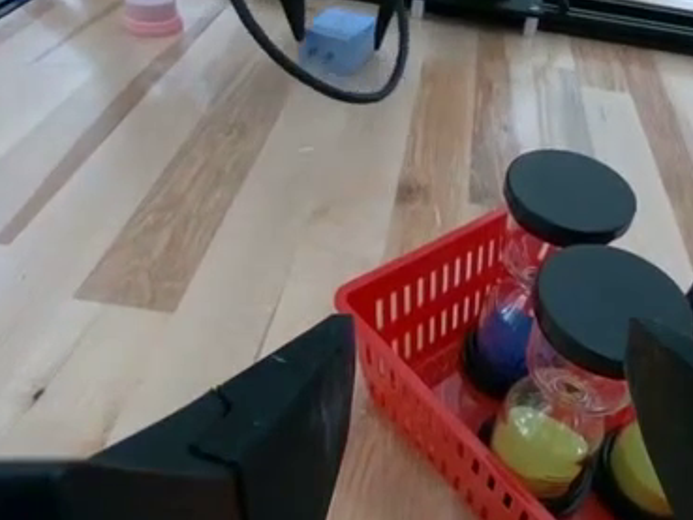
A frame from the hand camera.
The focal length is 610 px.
Roughly how far is the red basket at (453, 368) from the surface at (611, 228) in the actual scene (cm)? -> 10.9 cm or so.
How far away from the viewer does the red basket at (453, 368) sit (cm)? -> Looks like 27.2 cm.
Depth reading at the surface at (472, 490) (cm)? -> The camera is 20.9 cm from the surface at (472, 490).
